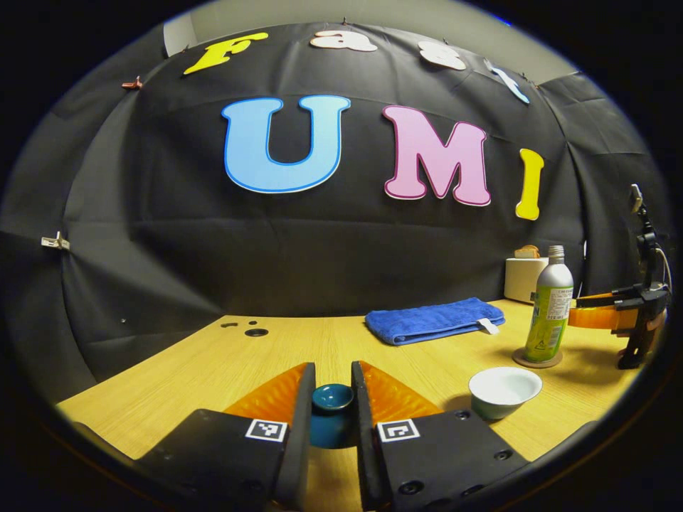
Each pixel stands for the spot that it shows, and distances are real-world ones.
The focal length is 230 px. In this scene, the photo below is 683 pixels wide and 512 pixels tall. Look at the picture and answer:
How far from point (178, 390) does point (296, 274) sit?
0.42 m

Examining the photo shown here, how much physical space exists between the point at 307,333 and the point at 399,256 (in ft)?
1.08

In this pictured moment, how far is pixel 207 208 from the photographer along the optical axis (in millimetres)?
486

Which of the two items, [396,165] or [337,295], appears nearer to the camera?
[396,165]

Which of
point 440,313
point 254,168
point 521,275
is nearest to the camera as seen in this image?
point 254,168

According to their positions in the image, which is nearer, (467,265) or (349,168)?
(349,168)

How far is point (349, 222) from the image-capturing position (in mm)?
559

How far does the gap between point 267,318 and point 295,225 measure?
0.30m

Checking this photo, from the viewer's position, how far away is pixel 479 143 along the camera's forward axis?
0.54 metres

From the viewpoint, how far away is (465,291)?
670mm

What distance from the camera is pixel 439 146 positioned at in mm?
531

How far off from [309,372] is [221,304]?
1.787 feet

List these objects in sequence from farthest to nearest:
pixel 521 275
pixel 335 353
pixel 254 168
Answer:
pixel 521 275
pixel 254 168
pixel 335 353

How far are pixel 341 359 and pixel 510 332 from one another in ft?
1.24

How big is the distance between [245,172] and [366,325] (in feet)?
1.74

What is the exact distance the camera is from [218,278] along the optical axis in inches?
21.24

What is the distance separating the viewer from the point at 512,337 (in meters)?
0.35

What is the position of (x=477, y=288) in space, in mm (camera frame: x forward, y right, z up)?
(677, 469, -123)

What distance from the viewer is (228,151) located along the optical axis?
0.46 meters

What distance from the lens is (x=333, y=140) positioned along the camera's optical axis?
0.50m

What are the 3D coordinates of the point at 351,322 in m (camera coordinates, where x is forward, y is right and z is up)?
(0.580, 0.028, -0.200)

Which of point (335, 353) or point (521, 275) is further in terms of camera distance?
point (521, 275)

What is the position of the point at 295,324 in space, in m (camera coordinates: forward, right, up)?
(0.551, -0.117, -0.200)
